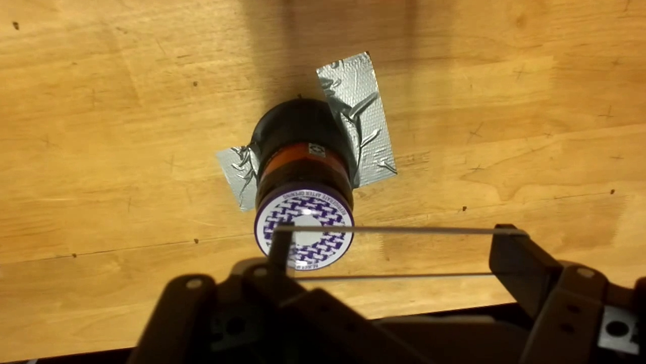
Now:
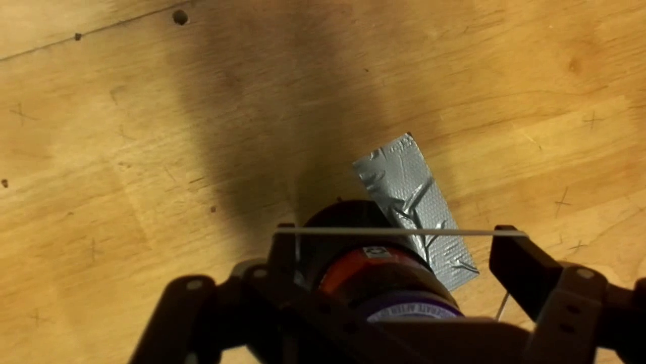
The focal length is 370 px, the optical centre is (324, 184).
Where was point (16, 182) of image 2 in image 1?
[27, 26]
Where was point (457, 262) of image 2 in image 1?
[382, 162]
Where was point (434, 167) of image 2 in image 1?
[382, 85]
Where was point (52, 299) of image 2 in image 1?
[59, 130]
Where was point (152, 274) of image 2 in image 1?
[142, 126]
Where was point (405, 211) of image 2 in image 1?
[350, 116]
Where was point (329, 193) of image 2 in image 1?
[293, 89]
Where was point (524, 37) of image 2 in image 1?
out of view
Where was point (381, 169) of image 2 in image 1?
[339, 78]
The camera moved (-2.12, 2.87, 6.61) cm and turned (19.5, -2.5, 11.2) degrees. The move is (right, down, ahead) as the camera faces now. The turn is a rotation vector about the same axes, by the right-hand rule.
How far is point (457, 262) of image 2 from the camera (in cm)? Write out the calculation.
Match in image 1: (382, 162)
Lens distortion: small
With the camera's turn undone = (382, 162) rotated by (-19.5, 2.5, -11.2) degrees = (408, 277)
Disparity in x = 408 - 457 = -49 px
Pixels from centre = 408 - 324 = 84 px
Depth = (focal length * move right - pixels from centre * move ahead) / disparity = (370 * (-2.12) - 84 * 6.61) / (-49) = (-784.4 - 555.24) / (-49) = -1339.64 / (-49) = 27.3 cm
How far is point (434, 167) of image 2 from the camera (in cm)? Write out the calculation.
Match in image 1: (382, 85)
Lens distortion: small
With the camera's turn undone = (382, 85) rotated by (-19.5, 2.5, -11.2) degrees = (389, 202)
Disparity in x = 389 - 434 = -45 px
Pixels from centre = 389 - 324 = 65 px
Depth = (focal length * move right - pixels from centre * move ahead) / disparity = (370 * (-2.12) - 65 * 6.61) / (-45) = (-784.4 - 429.65) / (-45) = -1214.05 / (-45) = 27.0 cm
